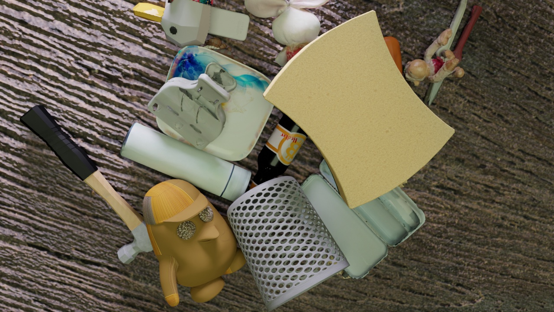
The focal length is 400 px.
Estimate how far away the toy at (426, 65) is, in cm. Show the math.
Edge pixels: (404, 76), (459, 59)
Physical span parallel to the image plane ≈ 10.4 cm
Span in pixels = √((459 − 404)² + (76 − 59)²) = 58 px
Depth = focal length × physical span / span in pixels = 400 × 10.4 / 58 = 71.7 cm
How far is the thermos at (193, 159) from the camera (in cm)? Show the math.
Edge pixels: (124, 138), (246, 189)
Physical span parallel to the image plane ≈ 24.1 cm
Span in pixels = √((246 − 124)² + (189 − 138)²) = 132 px
Depth = focal length × physical span / span in pixels = 400 × 24.1 / 132 = 73.0 cm
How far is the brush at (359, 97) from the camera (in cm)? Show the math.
Edge pixels: (308, 43), (404, 182)
Physical span parallel to the image plane ≈ 26.1 cm
Span in pixels = √((404 − 308)² + (182 − 43)²) = 169 px
Depth = focal length × physical span / span in pixels = 400 × 26.1 / 169 = 61.8 cm
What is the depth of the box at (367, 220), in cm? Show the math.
Edge pixels: (322, 160), (397, 245)
Physical span parallel to the image plane ≈ 20.7 cm
Span in pixels = √((397 − 322)² + (245 − 160)²) = 113 px
Depth = focal length × physical span / span in pixels = 400 × 20.7 / 113 = 73.3 cm
